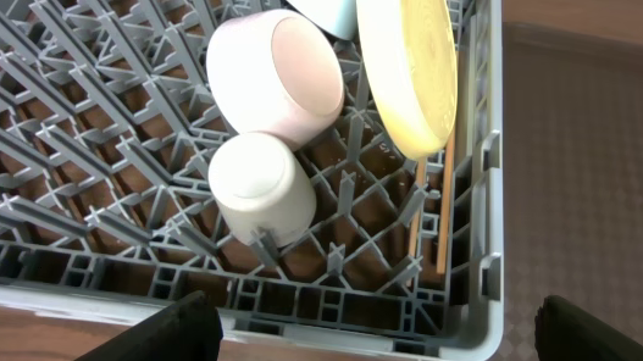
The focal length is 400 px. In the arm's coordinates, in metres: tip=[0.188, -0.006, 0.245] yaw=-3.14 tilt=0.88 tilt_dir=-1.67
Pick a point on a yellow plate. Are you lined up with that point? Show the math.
Yellow plate: at (405, 32)
Going straight down, the gripper lands at: (343, 333)
Error right in the image ≈ 0.030 m
Error up in the image ≈ 0.183 m
Image right, in the arm's axes = (cos(yaw), sin(yaw)) = (cos(-3.14), sin(-3.14)) = (-1.000, -0.002)
Image up, in the arm's axes = (-sin(yaw), cos(yaw)) = (0.002, -1.000)
Move = error right × image right + error up × image up = 0.030 × (-1.000, -0.002) + 0.183 × (0.002, -1.000) = (-0.030, -0.183) m
Target = tip + move = (0.188, -0.006) + (-0.030, -0.183) = (0.158, -0.189) m
Distance to move = √((-0.030)² + (-0.183)²) = 0.185 m
Lined up (within 0.02 m)? 0.185 ≥ 0.02, so no
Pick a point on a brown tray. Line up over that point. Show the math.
Brown tray: at (636, 229)
Going straight down, the gripper lands at: (343, 333)
Error right in the image ≈ 0.293 m
Error up in the image ≈ 0.102 m
Image right, in the arm's axes = (cos(yaw), sin(yaw)) = (cos(-3.14), sin(-3.14)) = (-1.000, -0.002)
Image up, in the arm's axes = (-sin(yaw), cos(yaw)) = (0.002, -1.000)
Move = error right × image right + error up × image up = 0.293 × (-1.000, -0.002) + 0.102 × (0.002, -1.000) = (-0.293, -0.103) m
Target = tip + move = (0.188, -0.006) + (-0.293, -0.103) = (-0.105, -0.109) m
Distance to move = √((-0.293)² + (-0.103)²) = 0.311 m
Lined up to begin with (within 0.02 m)? 0.311 ≥ 0.02, so no
